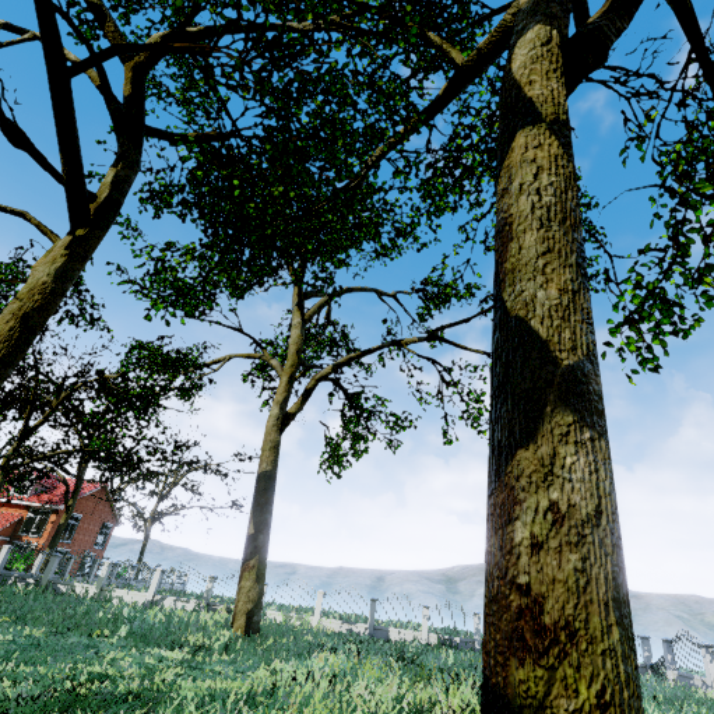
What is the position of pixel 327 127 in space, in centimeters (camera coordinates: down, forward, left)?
(-702, 1353, 85)

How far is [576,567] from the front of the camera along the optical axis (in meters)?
2.69

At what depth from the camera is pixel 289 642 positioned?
17.5 metres

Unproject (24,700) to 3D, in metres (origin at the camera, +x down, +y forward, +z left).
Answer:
(5.29, 7.39, 5.10)

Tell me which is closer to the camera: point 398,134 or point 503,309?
point 503,309

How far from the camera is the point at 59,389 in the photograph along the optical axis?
1240 inches

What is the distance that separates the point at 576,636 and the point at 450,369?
77.1 feet

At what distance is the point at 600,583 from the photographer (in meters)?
2.69

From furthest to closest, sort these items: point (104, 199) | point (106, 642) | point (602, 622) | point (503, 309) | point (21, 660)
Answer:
point (106, 642), point (21, 660), point (104, 199), point (503, 309), point (602, 622)

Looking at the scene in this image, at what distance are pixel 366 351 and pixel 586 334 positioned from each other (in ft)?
68.9

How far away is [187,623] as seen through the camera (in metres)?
17.5

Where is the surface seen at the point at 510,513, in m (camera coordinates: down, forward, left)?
(1.05, 3.00, -1.05)

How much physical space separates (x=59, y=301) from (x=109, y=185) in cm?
322

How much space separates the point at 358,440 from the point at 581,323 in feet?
87.5

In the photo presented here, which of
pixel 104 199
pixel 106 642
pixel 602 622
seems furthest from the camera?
pixel 106 642

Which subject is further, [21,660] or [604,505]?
[21,660]

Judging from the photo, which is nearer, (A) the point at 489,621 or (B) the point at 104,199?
(A) the point at 489,621

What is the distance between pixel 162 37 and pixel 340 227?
8.65 meters

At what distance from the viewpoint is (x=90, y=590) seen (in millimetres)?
27632

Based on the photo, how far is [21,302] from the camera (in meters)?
8.02

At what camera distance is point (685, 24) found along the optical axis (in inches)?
250

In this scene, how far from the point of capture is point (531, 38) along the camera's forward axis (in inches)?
188

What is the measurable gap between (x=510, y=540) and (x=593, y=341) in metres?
1.65
